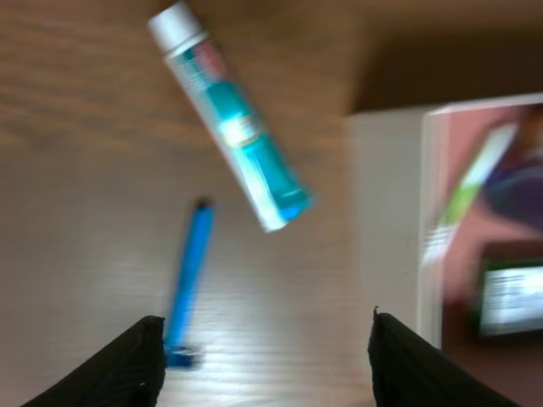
> What depth would a depth sensor at the camera report for the surface at (139,16)? Give it in m. Digits only.
0.210
> Need depth of the surface at (342,224) from the camera. Give it in m. Digits only.
0.262
> The surface at (395,131) to the surface at (342,224), how far? Give it in m. Digits only.
0.088
> Using depth, how far is the surface at (174,59) from the surface at (415,276)? Give it in m. Digits only.
0.172
> Which is closer to the camera if you compare the surface at (79,266) and the surface at (415,276)?
surface at (415,276)
> i need the depth for the surface at (148,147)
Give it in m. Digits only.
0.224
> distance from camera to the surface at (174,59)? Give it in m. Digits only.
0.201
> Judging from the image, how far is the surface at (79,266) from the surface at (139,16)? Give it in m. Digits only.
0.157
